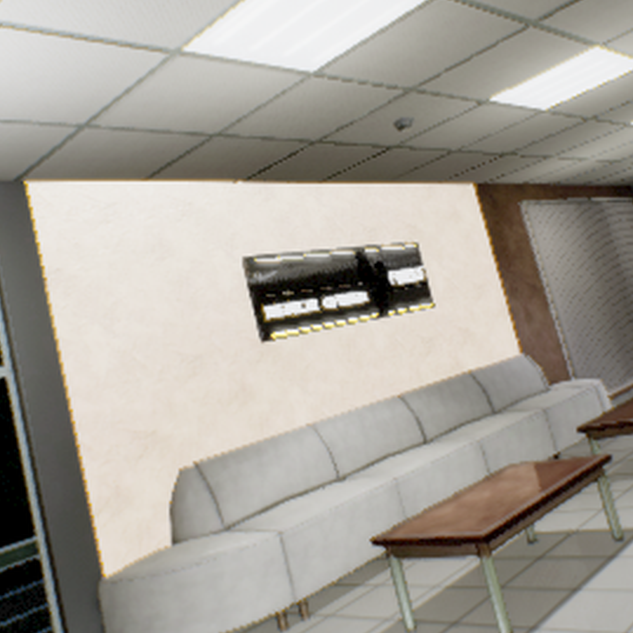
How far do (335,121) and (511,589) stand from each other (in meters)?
3.38

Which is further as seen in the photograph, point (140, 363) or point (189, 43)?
point (140, 363)

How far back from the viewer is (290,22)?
3760 mm

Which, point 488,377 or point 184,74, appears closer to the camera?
point 184,74

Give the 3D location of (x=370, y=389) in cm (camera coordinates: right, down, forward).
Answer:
(53, 66, 724)

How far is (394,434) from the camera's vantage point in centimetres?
690

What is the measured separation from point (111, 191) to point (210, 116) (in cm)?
130

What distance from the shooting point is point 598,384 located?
858 centimetres

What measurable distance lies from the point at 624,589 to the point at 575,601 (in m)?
0.27

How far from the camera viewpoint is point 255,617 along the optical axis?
4823 millimetres

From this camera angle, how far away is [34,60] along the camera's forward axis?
355cm

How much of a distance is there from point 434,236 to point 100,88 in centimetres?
516

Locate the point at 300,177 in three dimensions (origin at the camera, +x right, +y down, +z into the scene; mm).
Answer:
(-143, -1325, 6940)

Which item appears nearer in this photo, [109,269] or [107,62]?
[107,62]

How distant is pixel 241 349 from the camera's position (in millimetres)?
6268

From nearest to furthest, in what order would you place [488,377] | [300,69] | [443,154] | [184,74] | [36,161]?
[184,74], [300,69], [36,161], [443,154], [488,377]

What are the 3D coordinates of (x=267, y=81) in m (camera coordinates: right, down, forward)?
(-0.29, -1.44, 4.46)

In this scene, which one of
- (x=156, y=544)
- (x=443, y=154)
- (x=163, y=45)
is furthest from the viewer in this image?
(x=443, y=154)

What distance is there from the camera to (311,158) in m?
6.40

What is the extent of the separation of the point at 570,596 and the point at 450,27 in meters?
3.30

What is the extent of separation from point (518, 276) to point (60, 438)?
6.40 meters

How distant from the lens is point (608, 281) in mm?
11111

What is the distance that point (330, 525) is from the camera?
209 inches
